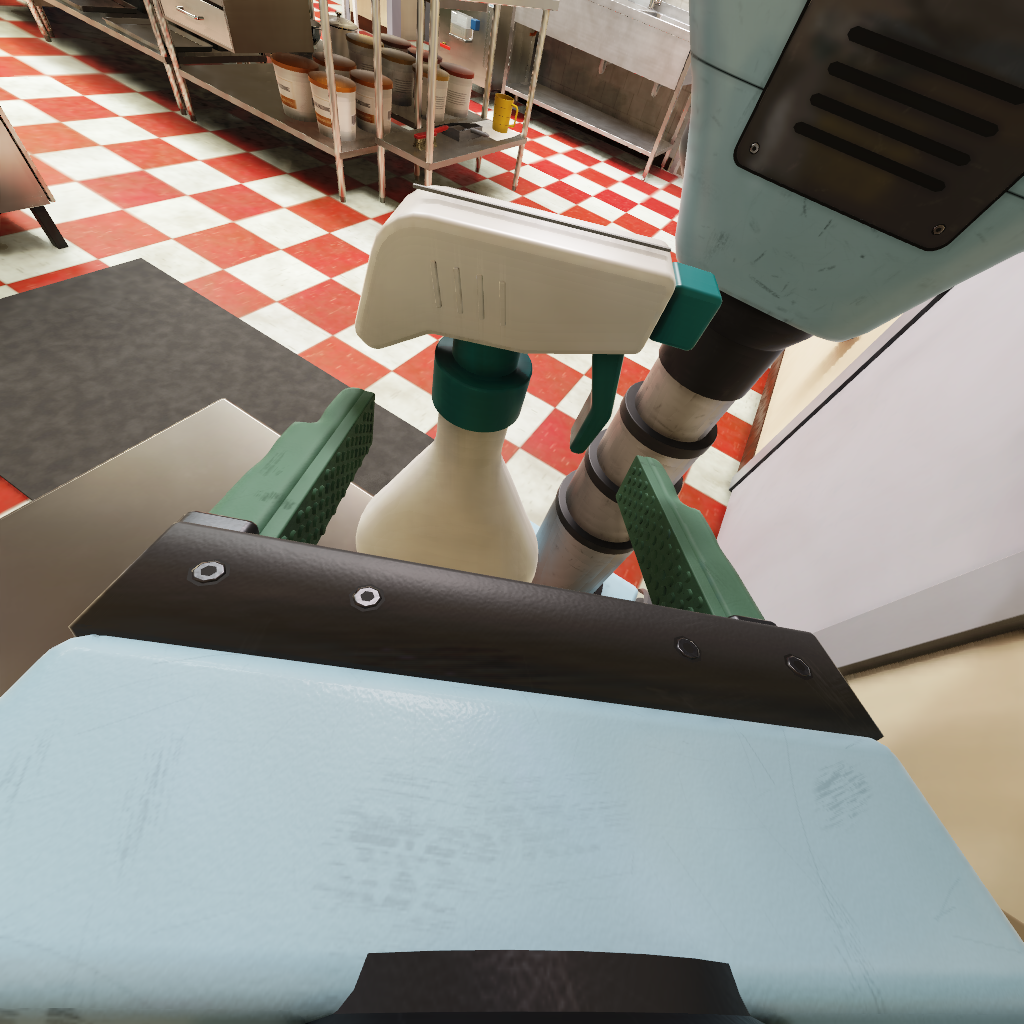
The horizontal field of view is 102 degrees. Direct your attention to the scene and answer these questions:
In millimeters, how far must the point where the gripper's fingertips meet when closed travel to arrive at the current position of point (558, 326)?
49

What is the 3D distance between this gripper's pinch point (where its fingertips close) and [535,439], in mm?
1493

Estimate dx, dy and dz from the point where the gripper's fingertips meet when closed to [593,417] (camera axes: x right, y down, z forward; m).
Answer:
(0.030, -0.009, -0.009)

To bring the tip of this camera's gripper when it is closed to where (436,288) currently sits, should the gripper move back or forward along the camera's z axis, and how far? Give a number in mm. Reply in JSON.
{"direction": "back", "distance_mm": 43}

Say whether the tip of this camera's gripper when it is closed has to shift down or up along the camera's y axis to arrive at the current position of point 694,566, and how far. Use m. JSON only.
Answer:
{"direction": "down", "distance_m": 0.037}

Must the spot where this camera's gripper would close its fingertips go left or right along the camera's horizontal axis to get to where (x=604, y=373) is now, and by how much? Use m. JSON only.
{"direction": "right", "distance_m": 0.031}

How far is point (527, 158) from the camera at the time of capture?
3439 millimetres

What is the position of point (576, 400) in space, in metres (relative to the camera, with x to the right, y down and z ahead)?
(0.282, -0.488, 1.807)

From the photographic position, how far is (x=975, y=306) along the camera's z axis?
874 mm

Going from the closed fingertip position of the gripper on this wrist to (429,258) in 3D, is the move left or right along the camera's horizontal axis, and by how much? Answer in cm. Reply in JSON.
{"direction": "left", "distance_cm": 1.8}

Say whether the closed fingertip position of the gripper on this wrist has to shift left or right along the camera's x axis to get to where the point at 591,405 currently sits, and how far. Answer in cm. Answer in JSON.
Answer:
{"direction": "right", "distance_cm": 2.9}

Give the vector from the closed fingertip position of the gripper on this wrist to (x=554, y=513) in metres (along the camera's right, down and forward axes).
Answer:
(0.072, 0.026, 0.525)

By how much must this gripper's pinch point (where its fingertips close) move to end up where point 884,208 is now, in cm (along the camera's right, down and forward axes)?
(22.5, -15.8, 9.6)

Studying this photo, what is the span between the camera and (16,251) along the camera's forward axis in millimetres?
1579

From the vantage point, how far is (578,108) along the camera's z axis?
3.945 m

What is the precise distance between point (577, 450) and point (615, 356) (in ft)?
0.134

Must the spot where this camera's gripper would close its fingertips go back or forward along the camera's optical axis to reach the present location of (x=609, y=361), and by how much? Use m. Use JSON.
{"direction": "back", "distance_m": 0.026}

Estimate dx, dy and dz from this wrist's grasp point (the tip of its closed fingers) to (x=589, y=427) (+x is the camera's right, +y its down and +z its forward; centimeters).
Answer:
(3.0, -0.7, -0.5)
